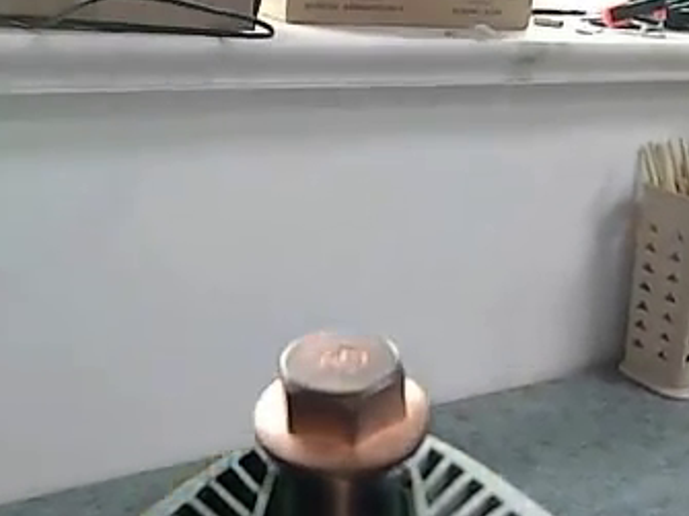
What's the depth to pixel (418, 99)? 59.6 cm
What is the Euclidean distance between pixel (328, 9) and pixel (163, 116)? 13.0 cm
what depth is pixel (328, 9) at 57.7 cm
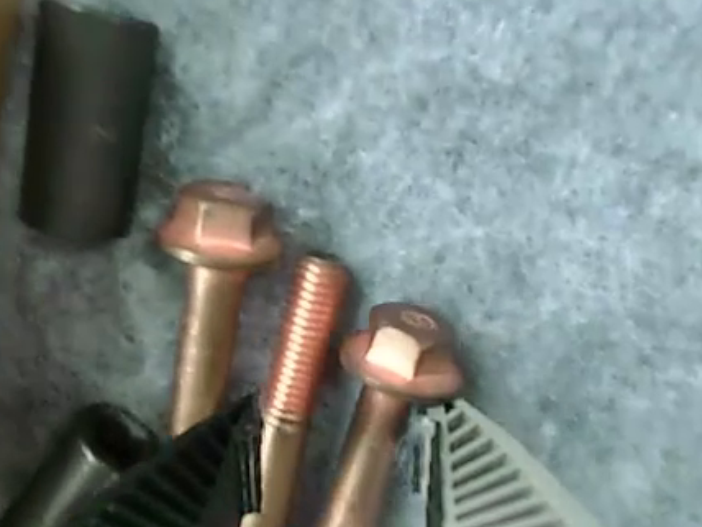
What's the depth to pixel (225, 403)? 13.0 cm
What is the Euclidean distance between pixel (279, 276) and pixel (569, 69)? 5.6 cm
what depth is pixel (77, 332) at 13.4 cm
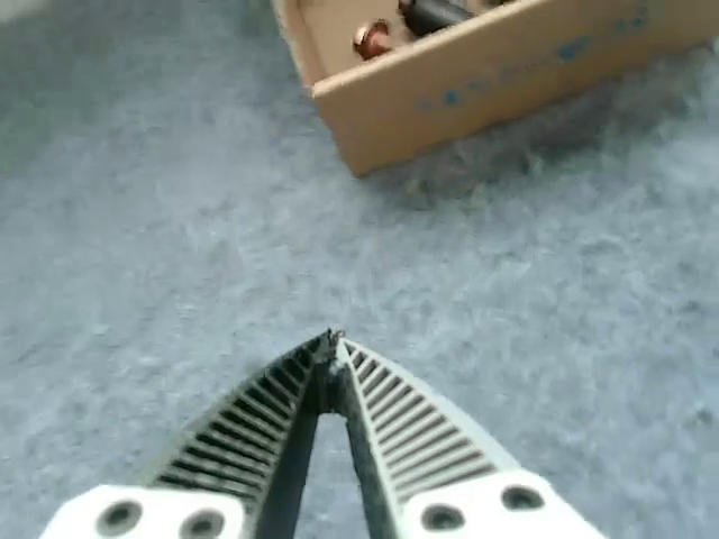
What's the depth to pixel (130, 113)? 27.3 cm
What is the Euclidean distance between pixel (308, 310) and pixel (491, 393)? 7.3 cm
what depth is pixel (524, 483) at 7.6 cm
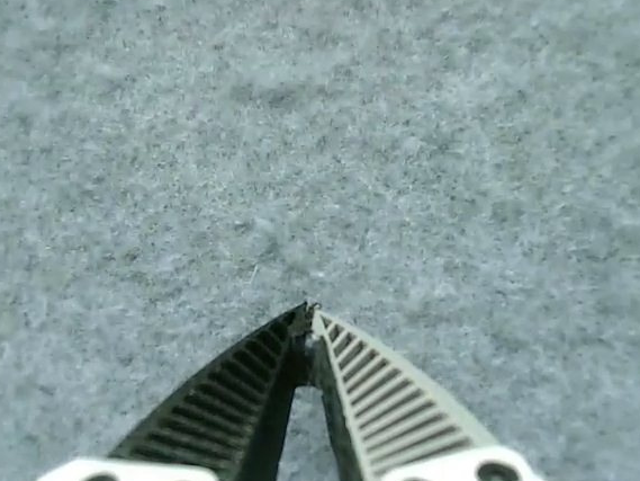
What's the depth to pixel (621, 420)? 12.2 cm
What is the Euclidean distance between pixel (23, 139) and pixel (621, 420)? 19.4 cm
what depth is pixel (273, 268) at 14.6 cm
